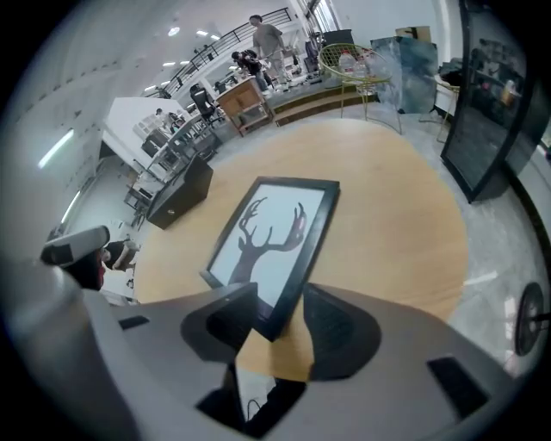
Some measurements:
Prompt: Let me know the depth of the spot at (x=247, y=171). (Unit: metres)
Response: Approximately 0.296 metres.

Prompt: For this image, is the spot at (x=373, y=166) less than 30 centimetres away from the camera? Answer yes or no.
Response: Yes.

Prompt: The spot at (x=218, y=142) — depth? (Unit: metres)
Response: Approximately 2.329 metres.

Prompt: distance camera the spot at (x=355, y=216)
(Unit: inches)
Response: Approximately 5.7 inches.

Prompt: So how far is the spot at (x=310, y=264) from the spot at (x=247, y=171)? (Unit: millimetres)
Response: Approximately 254 millimetres.

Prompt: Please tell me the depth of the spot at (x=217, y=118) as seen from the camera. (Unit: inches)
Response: Approximately 108.1 inches.

